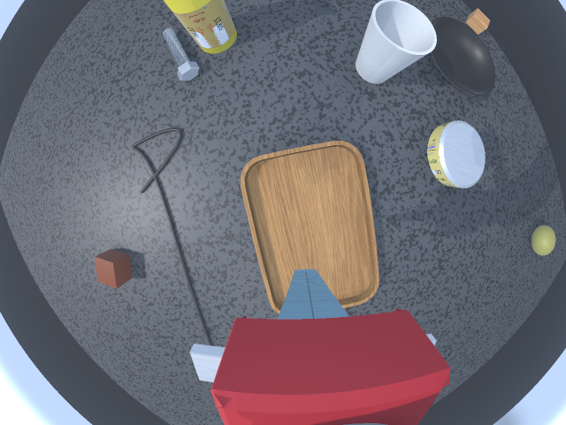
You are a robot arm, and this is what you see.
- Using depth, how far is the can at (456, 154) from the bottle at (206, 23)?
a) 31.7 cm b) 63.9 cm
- a
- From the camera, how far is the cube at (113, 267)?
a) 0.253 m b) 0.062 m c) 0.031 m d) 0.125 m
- a
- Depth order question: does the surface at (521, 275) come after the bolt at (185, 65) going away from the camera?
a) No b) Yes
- b
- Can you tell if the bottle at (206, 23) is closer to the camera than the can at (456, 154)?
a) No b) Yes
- b
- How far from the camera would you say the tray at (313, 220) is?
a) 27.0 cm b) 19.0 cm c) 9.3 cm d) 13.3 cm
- a
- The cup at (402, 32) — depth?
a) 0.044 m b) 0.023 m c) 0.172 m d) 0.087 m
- c
